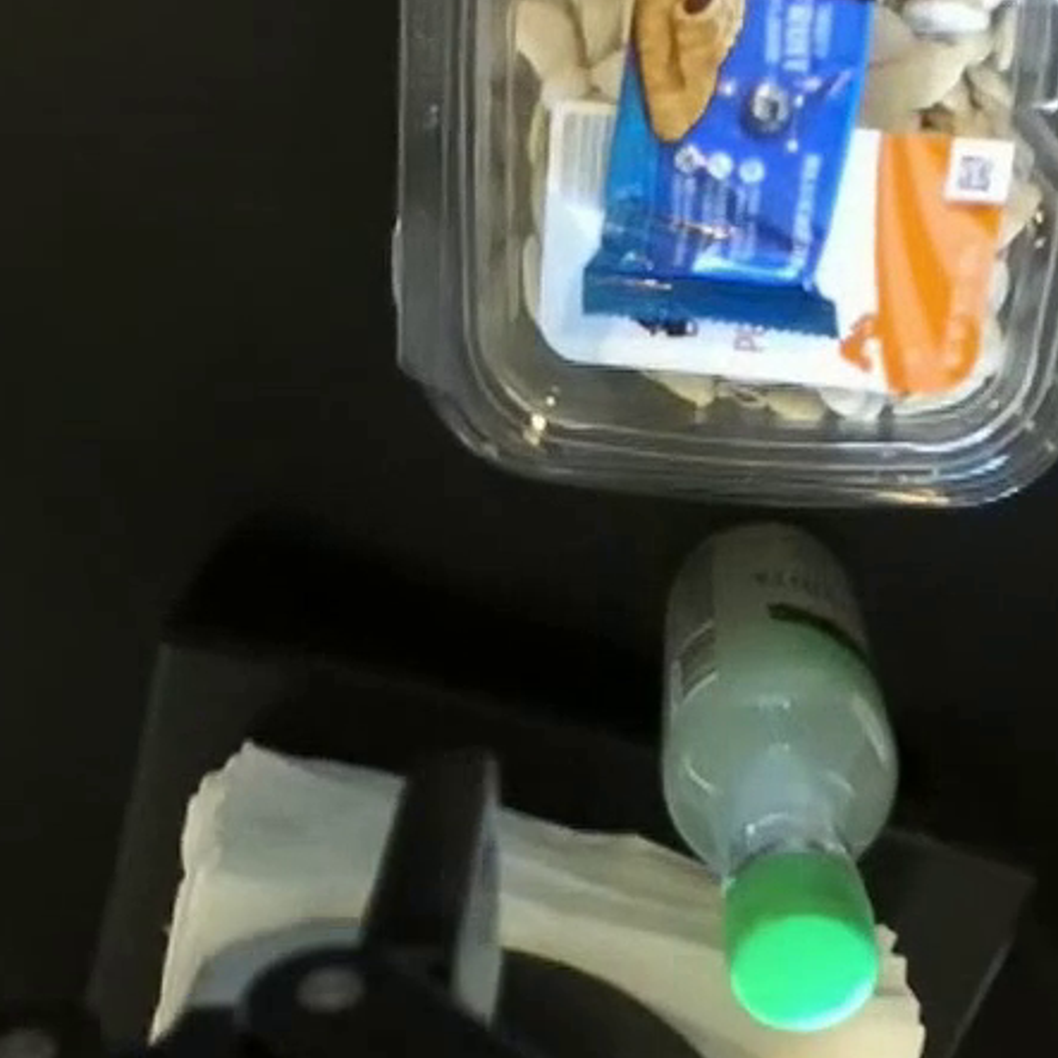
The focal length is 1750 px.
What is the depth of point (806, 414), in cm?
37.3
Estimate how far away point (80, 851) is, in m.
0.475
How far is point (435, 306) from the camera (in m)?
0.350
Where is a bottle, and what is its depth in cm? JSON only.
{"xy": [779, 763], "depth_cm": 32.0}
